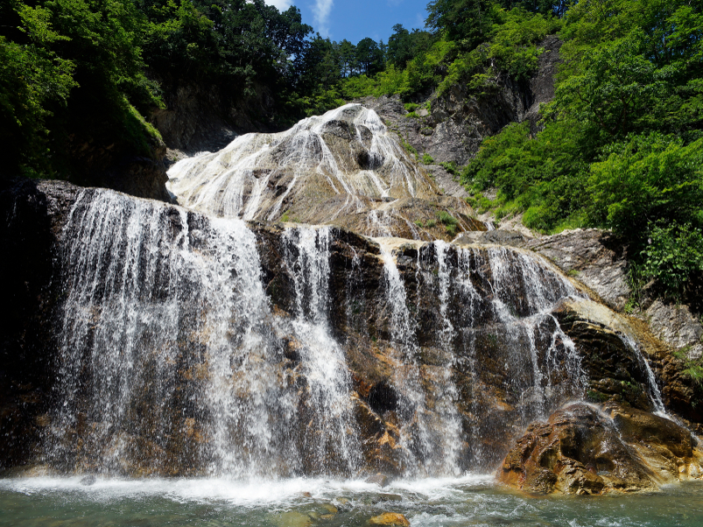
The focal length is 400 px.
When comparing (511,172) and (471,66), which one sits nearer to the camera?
(511,172)

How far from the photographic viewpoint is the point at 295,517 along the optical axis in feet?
17.1

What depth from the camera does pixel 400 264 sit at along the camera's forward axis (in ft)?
34.1

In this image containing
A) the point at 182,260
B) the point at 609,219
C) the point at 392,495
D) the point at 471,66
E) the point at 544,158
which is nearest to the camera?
the point at 392,495

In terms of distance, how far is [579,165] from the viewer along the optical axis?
1627 centimetres

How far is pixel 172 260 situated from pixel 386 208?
10.2 meters

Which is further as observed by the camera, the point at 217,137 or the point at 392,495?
the point at 217,137

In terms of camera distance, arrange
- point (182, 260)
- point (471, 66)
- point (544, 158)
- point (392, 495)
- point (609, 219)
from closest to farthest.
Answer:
1. point (392, 495)
2. point (182, 260)
3. point (609, 219)
4. point (544, 158)
5. point (471, 66)

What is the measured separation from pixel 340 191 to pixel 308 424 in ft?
48.5

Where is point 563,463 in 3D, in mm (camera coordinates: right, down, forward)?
(3590, 3381, 6741)

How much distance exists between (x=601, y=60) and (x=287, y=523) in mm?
18228

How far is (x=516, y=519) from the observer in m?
5.30

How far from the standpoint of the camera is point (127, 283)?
8.56 metres

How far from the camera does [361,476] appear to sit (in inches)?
286

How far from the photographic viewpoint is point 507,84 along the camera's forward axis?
3144cm

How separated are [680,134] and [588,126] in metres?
3.04

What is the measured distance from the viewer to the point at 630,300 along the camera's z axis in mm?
10658

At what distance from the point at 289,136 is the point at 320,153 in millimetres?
3494

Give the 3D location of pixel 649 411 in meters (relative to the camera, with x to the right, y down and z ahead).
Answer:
(6.37, 3.17, 8.45)

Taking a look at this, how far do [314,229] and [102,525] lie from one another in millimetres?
7127

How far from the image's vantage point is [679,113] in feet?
47.3

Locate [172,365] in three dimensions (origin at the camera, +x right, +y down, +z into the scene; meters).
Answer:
(-3.50, 1.99, 7.91)

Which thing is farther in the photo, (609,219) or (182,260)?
(609,219)
